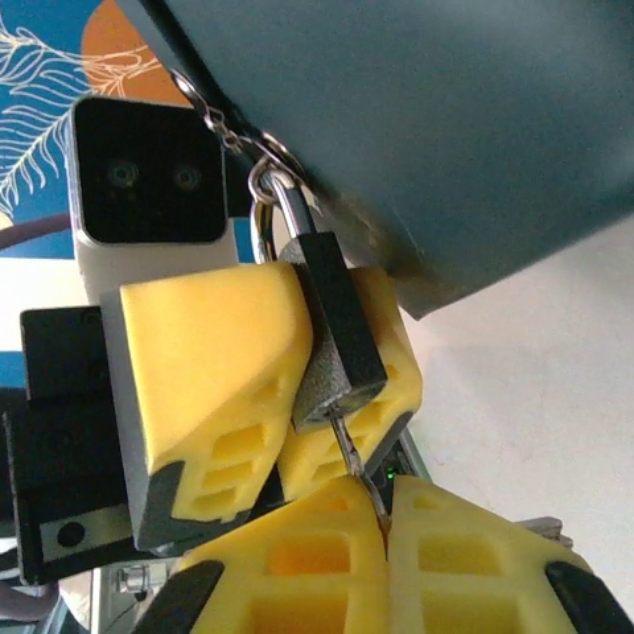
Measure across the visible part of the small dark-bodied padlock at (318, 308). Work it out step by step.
Actual span: about 4.6 cm
Edges: (288, 174), (343, 415)
Apparent span = sqrt((343 - 288)^2 + (415 - 174)^2) = 247 px
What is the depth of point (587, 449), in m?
0.215
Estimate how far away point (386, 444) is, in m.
0.123
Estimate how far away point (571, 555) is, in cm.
6.6
